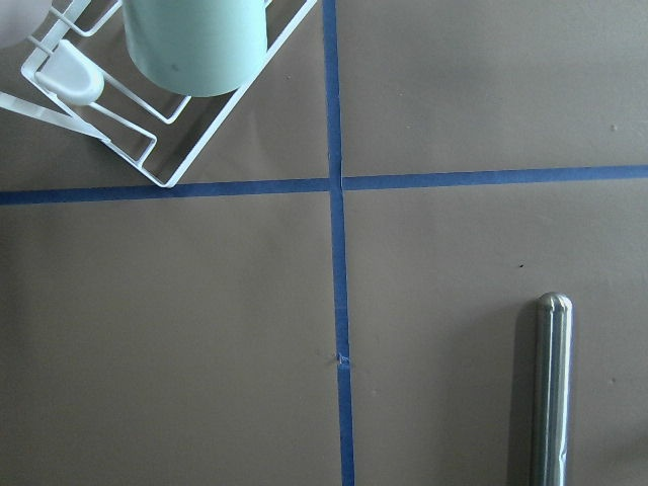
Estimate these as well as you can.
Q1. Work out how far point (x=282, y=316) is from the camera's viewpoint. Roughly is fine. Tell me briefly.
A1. Point (x=282, y=316) is at a depth of 35cm.

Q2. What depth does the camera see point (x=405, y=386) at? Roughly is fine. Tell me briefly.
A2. The camera is separated from point (x=405, y=386) by 36cm.

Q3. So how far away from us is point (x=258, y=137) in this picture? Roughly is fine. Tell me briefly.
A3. Point (x=258, y=137) has a depth from the camera of 34cm.

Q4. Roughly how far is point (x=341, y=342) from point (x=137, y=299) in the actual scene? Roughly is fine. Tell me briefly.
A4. Point (x=341, y=342) and point (x=137, y=299) sit about 16cm from each other.

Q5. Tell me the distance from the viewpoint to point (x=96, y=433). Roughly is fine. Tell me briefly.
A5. The estimated depth of point (x=96, y=433) from the camera is 36cm.

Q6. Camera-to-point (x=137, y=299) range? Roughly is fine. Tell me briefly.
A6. Point (x=137, y=299) lies at roughly 35cm from the camera.

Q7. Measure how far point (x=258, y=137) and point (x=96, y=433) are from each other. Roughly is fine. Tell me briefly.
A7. Point (x=258, y=137) and point (x=96, y=433) are 26cm apart.

